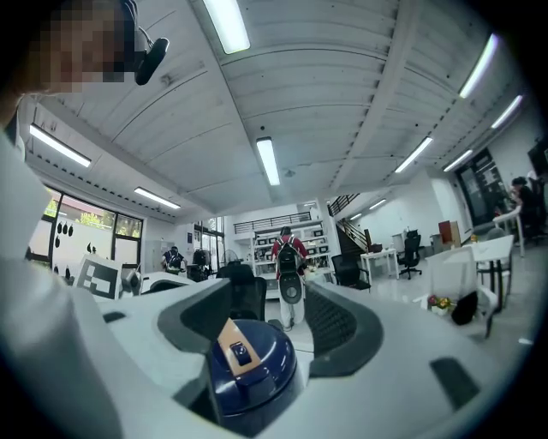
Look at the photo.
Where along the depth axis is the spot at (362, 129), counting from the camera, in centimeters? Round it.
158 centimeters

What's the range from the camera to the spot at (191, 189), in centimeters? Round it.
280 centimeters

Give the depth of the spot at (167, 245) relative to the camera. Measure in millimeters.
3538 millimeters

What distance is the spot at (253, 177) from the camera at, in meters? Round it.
2.75 meters

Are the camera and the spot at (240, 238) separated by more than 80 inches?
Yes

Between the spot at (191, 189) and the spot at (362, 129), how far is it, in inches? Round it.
144 inches

